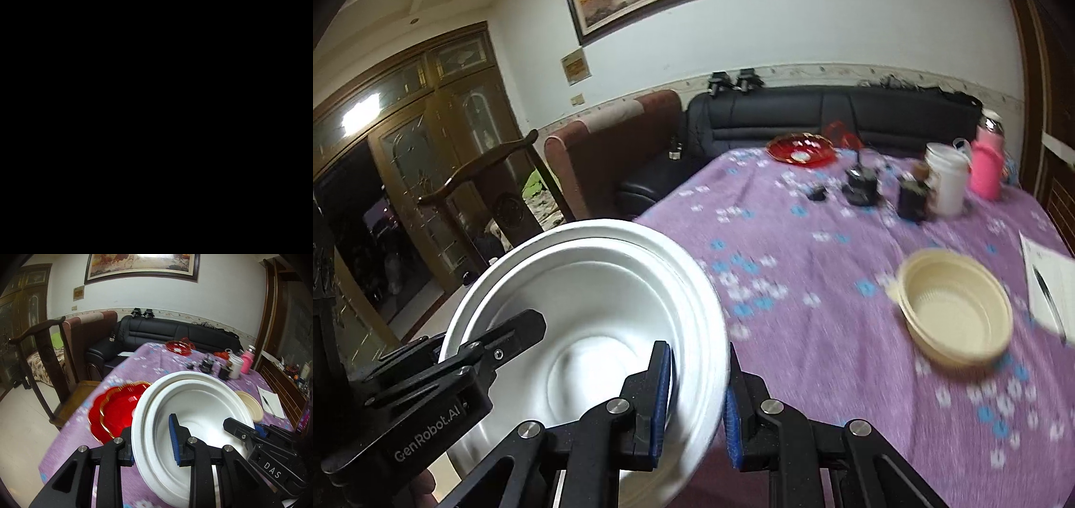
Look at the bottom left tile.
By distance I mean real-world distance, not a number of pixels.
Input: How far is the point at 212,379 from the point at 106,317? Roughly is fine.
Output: 172 cm.
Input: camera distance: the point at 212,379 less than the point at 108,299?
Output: Yep.
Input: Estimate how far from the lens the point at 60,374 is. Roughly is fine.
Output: 57 cm.
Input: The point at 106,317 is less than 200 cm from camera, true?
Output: Yep.
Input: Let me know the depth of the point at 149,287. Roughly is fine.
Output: 135 cm.
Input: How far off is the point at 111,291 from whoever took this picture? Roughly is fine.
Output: 142 cm.
